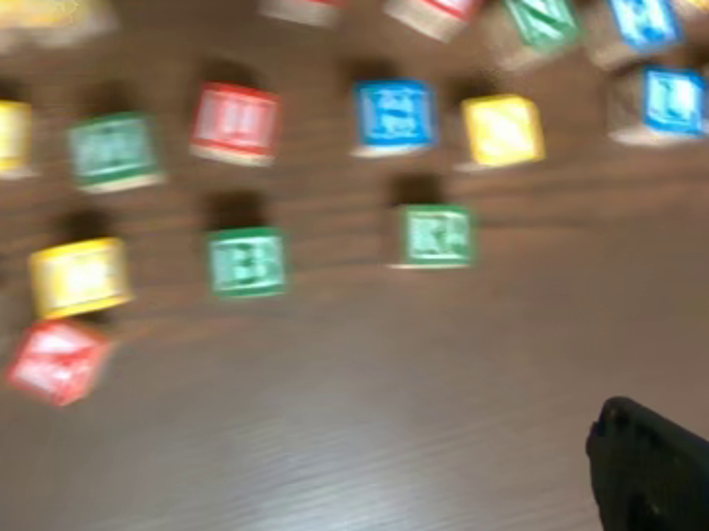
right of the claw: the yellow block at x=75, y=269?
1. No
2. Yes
1
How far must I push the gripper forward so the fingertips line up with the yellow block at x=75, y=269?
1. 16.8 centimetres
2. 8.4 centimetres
1
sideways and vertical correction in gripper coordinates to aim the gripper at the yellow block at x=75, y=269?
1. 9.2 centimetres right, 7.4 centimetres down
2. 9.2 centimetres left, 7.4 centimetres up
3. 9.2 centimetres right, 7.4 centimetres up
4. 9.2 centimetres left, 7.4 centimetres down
4
